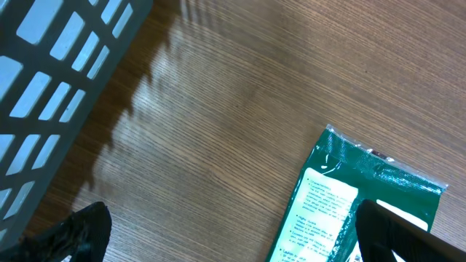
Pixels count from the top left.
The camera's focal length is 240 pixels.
(1) depth from camera for the packet
Solution: 229mm.
(2) does the tool need to go right to center on the packet
(Y/N)
Solution: Y.
